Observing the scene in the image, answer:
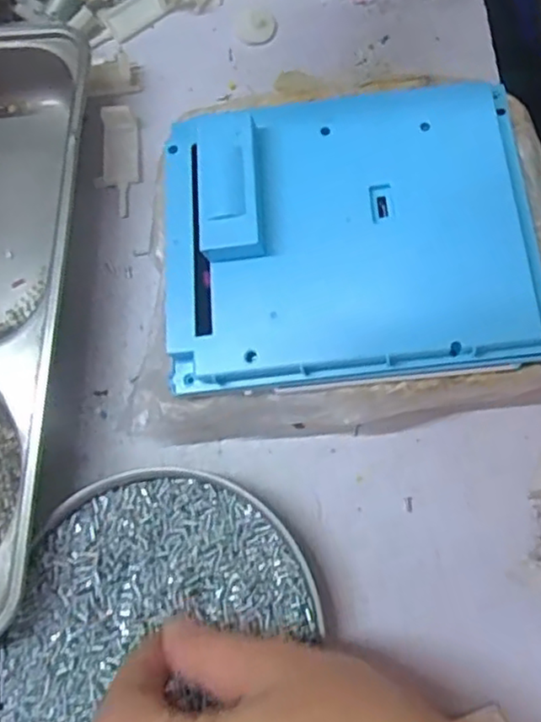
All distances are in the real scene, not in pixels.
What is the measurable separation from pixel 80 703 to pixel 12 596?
2.02 inches

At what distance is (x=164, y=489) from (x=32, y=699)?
9.0cm

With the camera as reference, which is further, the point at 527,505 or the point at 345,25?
the point at 345,25

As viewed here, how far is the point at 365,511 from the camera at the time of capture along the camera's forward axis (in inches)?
11.94

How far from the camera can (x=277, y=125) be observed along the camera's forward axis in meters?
0.27

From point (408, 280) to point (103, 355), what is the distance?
0.530 feet

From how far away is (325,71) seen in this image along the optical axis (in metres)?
0.34

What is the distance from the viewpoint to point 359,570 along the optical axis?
30.0cm

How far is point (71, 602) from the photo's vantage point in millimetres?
300

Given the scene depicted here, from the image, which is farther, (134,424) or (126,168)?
(126,168)

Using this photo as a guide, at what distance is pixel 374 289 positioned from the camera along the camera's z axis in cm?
25.6

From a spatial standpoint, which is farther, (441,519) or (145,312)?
(145,312)

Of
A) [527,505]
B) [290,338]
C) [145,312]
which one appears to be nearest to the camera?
[290,338]

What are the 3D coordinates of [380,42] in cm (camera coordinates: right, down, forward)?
(6.3, -18.3, 33.3)

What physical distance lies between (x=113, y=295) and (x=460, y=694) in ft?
0.78

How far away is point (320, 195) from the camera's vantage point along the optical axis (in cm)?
26.5

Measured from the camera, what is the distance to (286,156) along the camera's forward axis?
0.27m

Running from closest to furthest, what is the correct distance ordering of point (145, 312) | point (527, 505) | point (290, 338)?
1. point (290, 338)
2. point (527, 505)
3. point (145, 312)

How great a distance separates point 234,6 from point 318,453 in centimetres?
26.0

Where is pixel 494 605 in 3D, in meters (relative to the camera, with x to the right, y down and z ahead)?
(0.098, 0.102, 0.288)

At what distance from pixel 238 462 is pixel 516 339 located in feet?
0.47

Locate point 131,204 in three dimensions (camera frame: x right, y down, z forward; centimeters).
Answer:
(-7.4, -8.5, 34.1)

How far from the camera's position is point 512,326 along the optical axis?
0.24 meters
